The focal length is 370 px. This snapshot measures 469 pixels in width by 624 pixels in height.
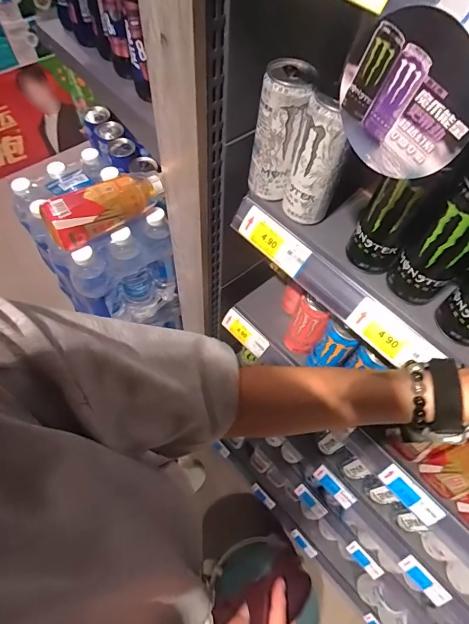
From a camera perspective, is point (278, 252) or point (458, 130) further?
point (278, 252)

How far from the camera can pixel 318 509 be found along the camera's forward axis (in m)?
1.07

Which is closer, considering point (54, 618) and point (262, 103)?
point (54, 618)

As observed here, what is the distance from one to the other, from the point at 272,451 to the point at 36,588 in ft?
3.49

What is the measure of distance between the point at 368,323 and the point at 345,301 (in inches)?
1.49

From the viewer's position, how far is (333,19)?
14.82 inches

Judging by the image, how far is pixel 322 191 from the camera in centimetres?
43.1

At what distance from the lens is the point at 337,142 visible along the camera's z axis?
0.38 meters

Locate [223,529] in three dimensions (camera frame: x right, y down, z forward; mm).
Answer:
(-42, 803, 1375)

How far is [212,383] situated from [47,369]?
0.16 metres

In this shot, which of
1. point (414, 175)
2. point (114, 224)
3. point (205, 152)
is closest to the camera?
point (414, 175)

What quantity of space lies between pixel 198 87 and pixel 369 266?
10.71 inches

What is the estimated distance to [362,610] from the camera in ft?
3.89

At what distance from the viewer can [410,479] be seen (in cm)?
59.0

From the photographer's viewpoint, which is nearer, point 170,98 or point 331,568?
point 170,98

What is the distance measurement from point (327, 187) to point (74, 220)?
370mm

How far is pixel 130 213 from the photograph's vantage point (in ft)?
2.02

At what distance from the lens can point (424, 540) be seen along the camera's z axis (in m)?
0.76

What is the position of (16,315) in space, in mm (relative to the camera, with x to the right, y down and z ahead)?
(-143, 2, 244)

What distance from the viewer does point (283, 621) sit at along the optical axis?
368 mm

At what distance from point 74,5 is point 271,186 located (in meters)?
0.57

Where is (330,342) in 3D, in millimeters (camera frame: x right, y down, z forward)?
(148, 47, 575)

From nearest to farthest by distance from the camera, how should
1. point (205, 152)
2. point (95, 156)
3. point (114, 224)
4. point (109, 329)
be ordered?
point (109, 329)
point (205, 152)
point (114, 224)
point (95, 156)
